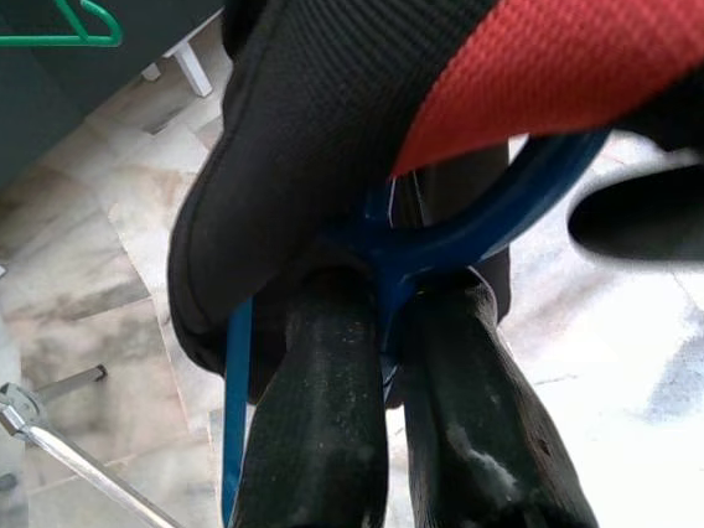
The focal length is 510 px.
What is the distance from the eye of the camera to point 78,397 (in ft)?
3.17

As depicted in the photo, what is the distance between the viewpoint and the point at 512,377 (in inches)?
2.60

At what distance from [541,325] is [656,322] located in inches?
7.28

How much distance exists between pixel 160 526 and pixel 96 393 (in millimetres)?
343

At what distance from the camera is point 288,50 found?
6.6 cm

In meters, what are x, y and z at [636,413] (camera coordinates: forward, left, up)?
(0.771, -0.439, -0.231)

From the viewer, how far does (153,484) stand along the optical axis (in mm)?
851

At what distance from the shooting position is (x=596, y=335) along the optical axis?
2.771ft

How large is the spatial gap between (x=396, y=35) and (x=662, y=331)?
931 mm

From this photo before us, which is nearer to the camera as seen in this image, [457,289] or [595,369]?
[457,289]

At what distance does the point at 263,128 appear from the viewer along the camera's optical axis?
70 mm

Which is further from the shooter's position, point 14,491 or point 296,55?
point 14,491

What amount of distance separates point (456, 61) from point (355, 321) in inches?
1.51

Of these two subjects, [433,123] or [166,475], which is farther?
[166,475]

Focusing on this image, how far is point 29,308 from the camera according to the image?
3.653ft

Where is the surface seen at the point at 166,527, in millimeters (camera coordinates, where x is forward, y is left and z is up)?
(737, 274, -390)

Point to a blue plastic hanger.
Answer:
(482, 220)

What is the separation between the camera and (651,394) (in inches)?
30.76
